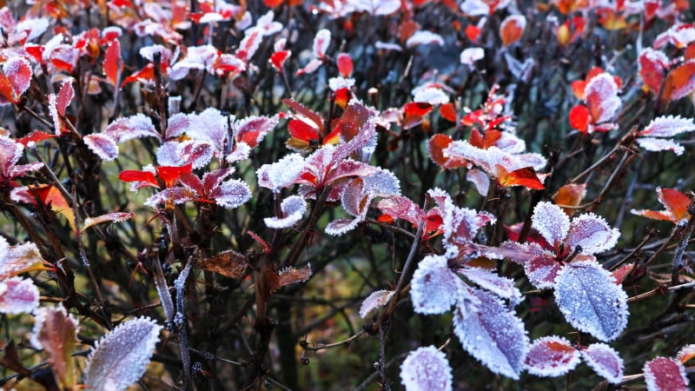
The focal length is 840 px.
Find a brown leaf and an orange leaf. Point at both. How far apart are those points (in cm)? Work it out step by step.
Brown leaf: pixel (225, 264), depth ≈ 34.3 cm
Orange leaf: pixel (519, 177), depth ≈ 33.8 cm
Gap across the image ≈ 12.5 cm
Depth gap = 34.3 − 33.8 = 0.5 cm
Distance = √(gap across the image² + depth gap²) = √(12.5² + 0.5²) = 12.5 cm
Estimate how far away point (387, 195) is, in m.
0.354
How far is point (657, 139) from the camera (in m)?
0.416
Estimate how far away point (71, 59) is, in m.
0.446
